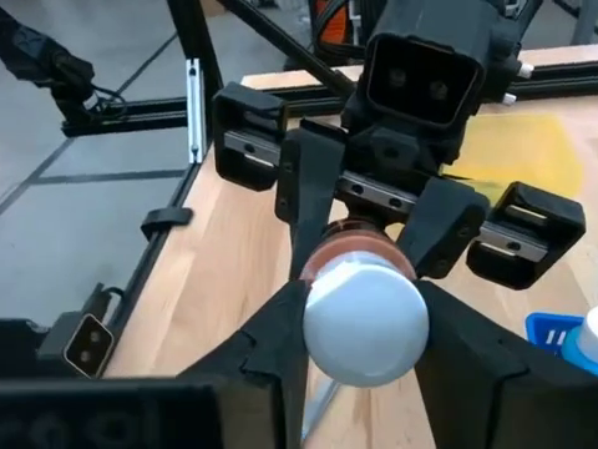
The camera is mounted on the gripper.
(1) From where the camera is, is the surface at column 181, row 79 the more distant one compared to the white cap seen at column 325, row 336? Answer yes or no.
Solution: Yes.
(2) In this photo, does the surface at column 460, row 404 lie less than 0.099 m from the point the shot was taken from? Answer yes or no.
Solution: Yes.
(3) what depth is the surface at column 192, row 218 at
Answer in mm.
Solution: 495 mm.
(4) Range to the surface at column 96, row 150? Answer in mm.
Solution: 2363 mm.
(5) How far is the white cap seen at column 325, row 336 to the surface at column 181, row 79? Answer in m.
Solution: 3.201 m.
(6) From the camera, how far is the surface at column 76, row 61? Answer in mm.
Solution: 657 mm.
